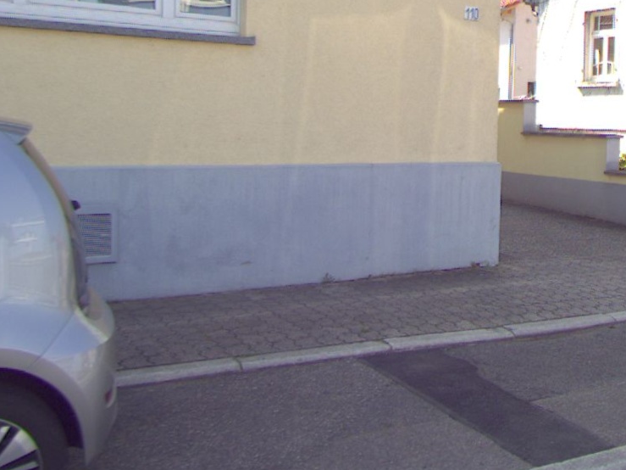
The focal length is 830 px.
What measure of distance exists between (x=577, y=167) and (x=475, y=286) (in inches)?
210

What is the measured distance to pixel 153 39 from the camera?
6556 millimetres

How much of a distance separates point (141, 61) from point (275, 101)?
1142 millimetres

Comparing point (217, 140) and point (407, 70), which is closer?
point (217, 140)

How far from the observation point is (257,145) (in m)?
7.07

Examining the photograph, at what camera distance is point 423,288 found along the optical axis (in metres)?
7.49

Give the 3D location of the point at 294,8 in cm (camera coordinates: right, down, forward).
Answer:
(-15, -184, 702)

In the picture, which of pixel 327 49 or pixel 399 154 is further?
pixel 399 154

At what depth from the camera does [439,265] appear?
26.3 ft

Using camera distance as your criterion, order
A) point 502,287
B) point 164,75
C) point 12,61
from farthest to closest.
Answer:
point 502,287 > point 164,75 > point 12,61

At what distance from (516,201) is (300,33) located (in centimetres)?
704

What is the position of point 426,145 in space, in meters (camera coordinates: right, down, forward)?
(1.08, -0.81, 7.84)

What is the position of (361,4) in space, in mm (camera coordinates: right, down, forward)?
(428, -1957, 7288)

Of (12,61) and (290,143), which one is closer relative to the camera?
(12,61)

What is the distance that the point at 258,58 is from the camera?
6955mm

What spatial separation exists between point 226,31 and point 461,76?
7.68ft

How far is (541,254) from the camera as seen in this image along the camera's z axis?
864 cm

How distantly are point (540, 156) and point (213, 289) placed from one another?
7.41 m

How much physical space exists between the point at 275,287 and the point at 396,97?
1986 mm

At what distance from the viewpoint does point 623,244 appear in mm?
9478

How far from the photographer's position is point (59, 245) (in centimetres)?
319

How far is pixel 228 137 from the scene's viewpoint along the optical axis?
6.94 m

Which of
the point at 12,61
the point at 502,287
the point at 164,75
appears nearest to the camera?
the point at 12,61
